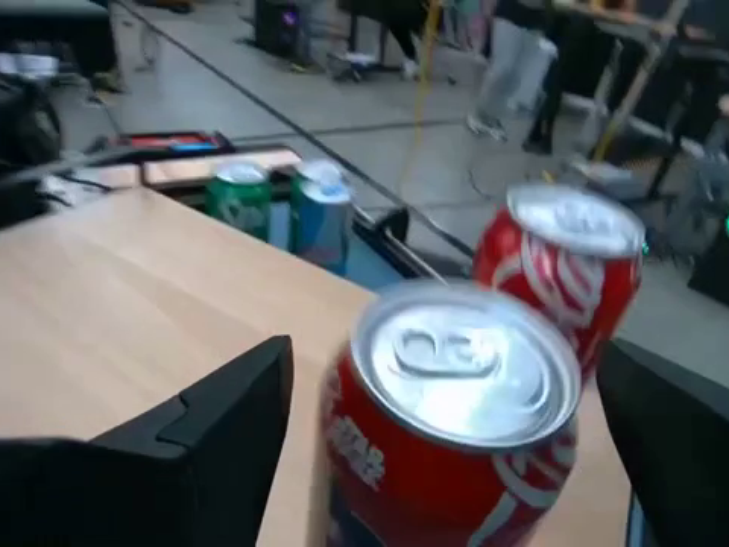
<question>Work out how far the surface at (539, 257) is from the camera's viewpoint. Give it in centimetres. Roughly is fine. Answer in JSON.</question>
<answer>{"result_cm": 17}</answer>
<question>Now find how far the surface at (539, 257) is from the surface at (181, 52). Give it in centimetres. Roughly is fine. Answer in JSON.</question>
<answer>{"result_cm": 491}</answer>
<question>What depth does the camera see the surface at (274, 306) at, in centimetres? Roughly is fine. Answer in JSON.</question>
<answer>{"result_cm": 31}</answer>
<question>Between the surface at (131, 289) and the surface at (330, 231), which is further from where the shot was taken? Answer in JSON.</question>
<answer>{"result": "surface at (330, 231)"}</answer>
<question>Is the surface at (655, 298) or the surface at (181, 52) the nearer one? Answer in JSON.</question>
<answer>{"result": "surface at (655, 298)"}</answer>
<question>is the surface at (609, 195) closer than 190 cm to the camera
Answer in JSON.</question>
<answer>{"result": false}</answer>
